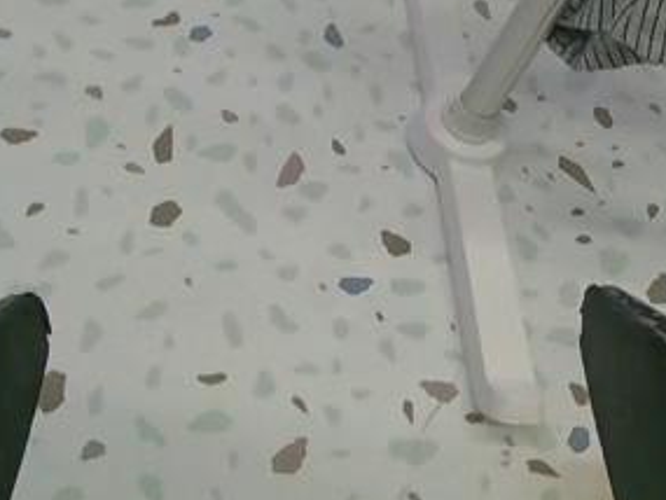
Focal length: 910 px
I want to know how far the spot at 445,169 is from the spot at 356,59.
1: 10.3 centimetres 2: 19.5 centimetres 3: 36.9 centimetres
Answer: 1
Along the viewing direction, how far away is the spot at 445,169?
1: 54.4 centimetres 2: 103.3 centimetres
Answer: 1
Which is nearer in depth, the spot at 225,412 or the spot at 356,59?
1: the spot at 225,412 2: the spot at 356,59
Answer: 1
